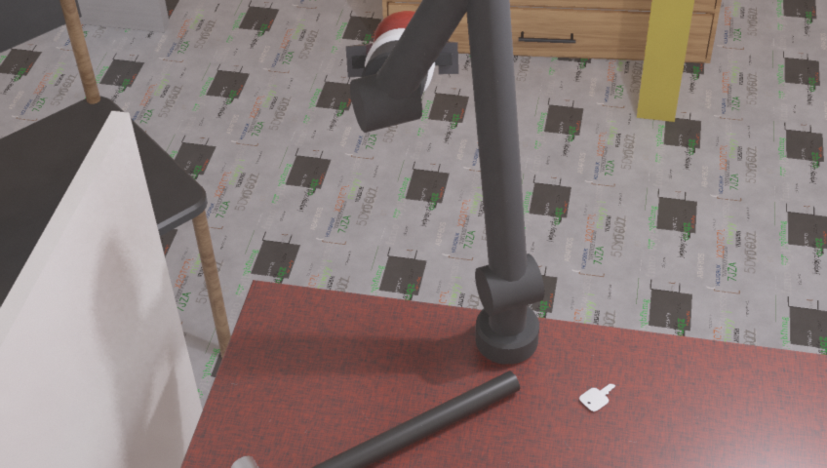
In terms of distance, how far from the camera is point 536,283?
1.34 meters

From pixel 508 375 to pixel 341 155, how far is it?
1.74 meters

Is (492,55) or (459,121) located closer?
(492,55)

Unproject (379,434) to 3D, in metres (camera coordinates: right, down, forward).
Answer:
(-0.036, 0.214, 1.317)

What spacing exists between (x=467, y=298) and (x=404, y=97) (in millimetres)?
1493

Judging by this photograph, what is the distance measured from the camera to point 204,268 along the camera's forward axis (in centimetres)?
239.9

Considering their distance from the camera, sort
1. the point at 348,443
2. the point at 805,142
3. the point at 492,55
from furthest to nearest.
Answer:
the point at 805,142, the point at 348,443, the point at 492,55

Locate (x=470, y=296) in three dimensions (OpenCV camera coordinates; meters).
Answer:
(0.125, 0.138, 2.706)

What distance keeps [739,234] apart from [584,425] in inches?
62.56

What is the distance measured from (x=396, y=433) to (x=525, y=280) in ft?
0.70

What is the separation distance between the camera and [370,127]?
1.25m

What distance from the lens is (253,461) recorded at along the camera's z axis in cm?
129.6

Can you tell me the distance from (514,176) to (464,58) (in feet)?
6.81

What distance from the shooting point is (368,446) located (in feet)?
4.27

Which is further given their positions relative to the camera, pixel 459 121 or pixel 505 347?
pixel 459 121

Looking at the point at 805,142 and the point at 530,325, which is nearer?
the point at 530,325

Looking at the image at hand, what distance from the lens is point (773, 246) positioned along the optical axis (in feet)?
9.15

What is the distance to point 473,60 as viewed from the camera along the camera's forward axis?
1.20 meters

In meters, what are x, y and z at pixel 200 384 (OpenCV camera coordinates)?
(-0.441, 0.312, 2.556)

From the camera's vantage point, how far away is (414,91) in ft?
4.08

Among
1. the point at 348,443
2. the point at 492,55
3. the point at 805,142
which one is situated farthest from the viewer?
the point at 805,142

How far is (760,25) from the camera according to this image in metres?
3.37

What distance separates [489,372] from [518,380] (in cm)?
4.8
